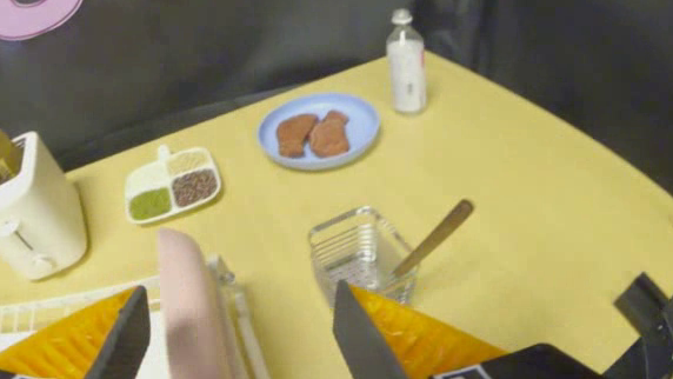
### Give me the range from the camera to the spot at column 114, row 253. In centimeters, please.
48.4 cm

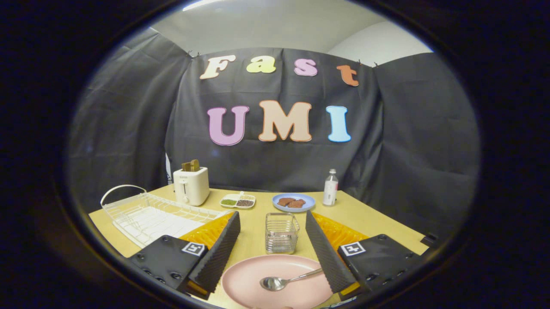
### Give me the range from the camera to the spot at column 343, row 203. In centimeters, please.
63.0 cm

